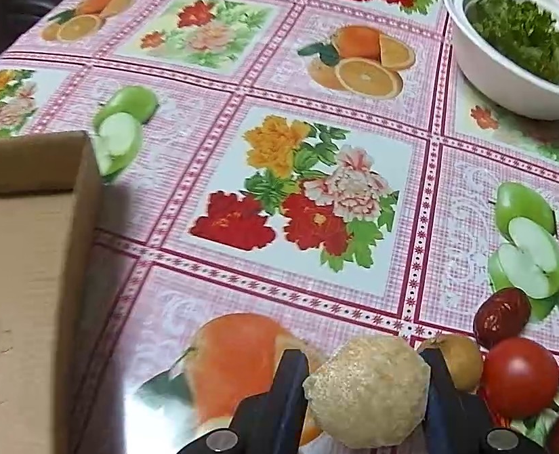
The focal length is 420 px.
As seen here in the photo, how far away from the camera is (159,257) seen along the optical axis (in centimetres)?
19.0

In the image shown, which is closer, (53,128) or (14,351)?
(14,351)

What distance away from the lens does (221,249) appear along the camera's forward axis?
192 millimetres

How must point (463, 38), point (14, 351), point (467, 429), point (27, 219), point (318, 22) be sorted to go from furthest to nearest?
point (318, 22) → point (463, 38) → point (27, 219) → point (14, 351) → point (467, 429)

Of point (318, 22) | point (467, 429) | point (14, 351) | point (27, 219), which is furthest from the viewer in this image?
point (318, 22)

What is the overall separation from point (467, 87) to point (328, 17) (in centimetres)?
12.1

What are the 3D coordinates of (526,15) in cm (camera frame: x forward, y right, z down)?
(23.2, 16.6, -15.6)

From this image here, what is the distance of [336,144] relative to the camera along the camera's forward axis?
0.227 meters

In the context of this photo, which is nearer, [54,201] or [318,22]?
[54,201]

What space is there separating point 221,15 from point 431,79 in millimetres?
170

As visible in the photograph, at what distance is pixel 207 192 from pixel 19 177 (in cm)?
10.7

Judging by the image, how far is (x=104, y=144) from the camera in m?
0.229

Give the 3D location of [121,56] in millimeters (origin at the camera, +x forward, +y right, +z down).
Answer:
(274, -120, -123)

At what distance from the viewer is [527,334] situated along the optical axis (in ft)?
0.543

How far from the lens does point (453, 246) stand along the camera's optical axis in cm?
19.3

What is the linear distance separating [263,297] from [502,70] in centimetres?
18.8

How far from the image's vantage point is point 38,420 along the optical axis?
140 mm

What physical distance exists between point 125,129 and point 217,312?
5.11 inches

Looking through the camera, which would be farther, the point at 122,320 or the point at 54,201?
the point at 54,201

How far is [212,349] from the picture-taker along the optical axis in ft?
0.543

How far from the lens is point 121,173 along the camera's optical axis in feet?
0.713

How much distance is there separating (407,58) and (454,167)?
108 millimetres

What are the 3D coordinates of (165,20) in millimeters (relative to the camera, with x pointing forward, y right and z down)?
(299, -98, -164)
